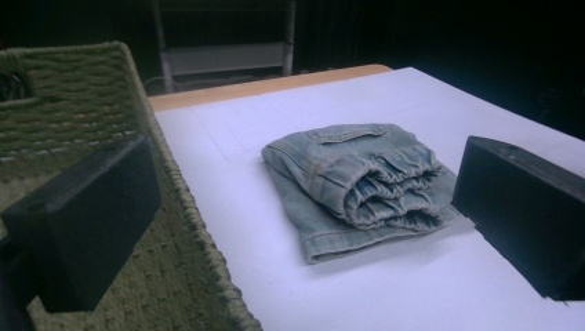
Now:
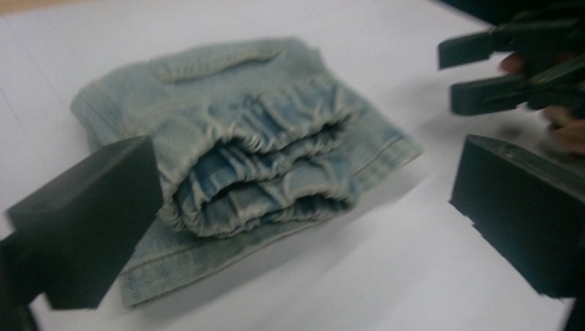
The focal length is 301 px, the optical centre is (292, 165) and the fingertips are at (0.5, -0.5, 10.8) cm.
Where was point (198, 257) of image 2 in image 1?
[348, 238]
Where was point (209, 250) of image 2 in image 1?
[353, 235]
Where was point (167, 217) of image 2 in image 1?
[340, 207]
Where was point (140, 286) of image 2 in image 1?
[319, 246]
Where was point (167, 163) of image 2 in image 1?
[343, 178]
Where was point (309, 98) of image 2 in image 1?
[413, 157]
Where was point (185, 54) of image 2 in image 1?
[327, 129]
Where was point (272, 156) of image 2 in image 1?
[392, 186]
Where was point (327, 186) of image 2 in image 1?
[427, 205]
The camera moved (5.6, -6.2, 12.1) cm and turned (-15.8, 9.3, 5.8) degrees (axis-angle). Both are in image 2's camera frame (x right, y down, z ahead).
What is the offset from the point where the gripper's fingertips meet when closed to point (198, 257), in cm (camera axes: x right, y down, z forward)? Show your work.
In image 1: (348, 238)
Lens distortion: small
Without the rotation = (348, 238) rotated by (15.8, -9.3, -5.8) degrees = (300, 150)
Parallax in y = 150 − 257 = -107 px
Pixels from centre = 150 − 165 = -15 px
Depth = (focal length × move down − pixels from centre × move ahead) / parallax = (301 × (-6.2) − (-15) × 12.1) / (-107) = (-1866.2 − (-181.5)) / (-107) = -1684.7 / (-107) = 15.7 cm
Right of the camera = (x − centre x) × depth / focal length = (198 − 292) × 15.7 / 301 = -4.9 cm
Down from the camera = (y − centre y) × depth / focal length = (257 − 165) × 15.7 / 301 = 4.8 cm
Offset = (right, down, depth) − fingertips = (-4.9, 4.8, 15.7) − (0.5, -0.5, 10.8) = (-5.4, 5.3, 4.9) cm
Is that point where the fingertips would close? no
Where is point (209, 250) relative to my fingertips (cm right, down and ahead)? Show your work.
In image 1: (353, 235)
Lens distortion: small
Without the rotation = (353, 235) rotated by (15.8, -9.3, -5.8) degrees = (305, 146)
Parallax in y = 146 − 250 = -104 px
Pixels from centre = 146 − 165 = -19 px
Depth = (focal length × move down − pixels from centre × move ahead) / parallax = (301 × (-6.2) − (-19) × 12.1) / (-104) = (-1866.2 − (-229.9)) / (-104) = -1636.3 / (-104) = 15.7 cm
Right of the camera = (x − centre x) × depth / focal length = (209 − 292) × 15.7 / 301 = -4.3 cm
Down from the camera = (y − centre y) × depth / focal length = (250 − 165) × 15.7 / 301 = 4.4 cm
Offset = (right, down, depth) − fingertips = (-4.3, 4.4, 15.7) − (0.5, -0.5, 10.8) = (-4.8, 4.9, 4.9) cm
Is that point where the fingertips would close? no
